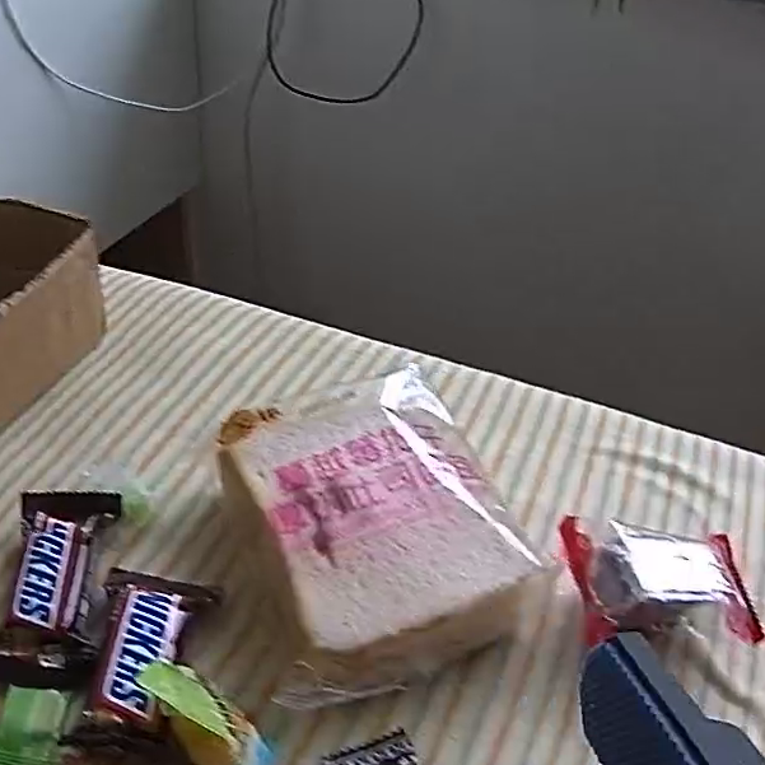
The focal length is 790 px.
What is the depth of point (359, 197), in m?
0.755
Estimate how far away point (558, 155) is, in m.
0.636
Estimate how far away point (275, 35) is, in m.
0.696
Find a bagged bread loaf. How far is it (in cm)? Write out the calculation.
Position in the image: (373, 518)
Edge pixels: (261, 564), (500, 501)
Span in pixels = √((500 − 261)² + (564 − 501)²) = 247 px
Real span ≈ 8.1 cm
Distance = focal length × real span ÷ span in pixels = 790 × 8.1 ÷ 247 = 25.9 cm
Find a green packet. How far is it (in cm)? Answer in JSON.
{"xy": [19, 749], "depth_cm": 21.7}
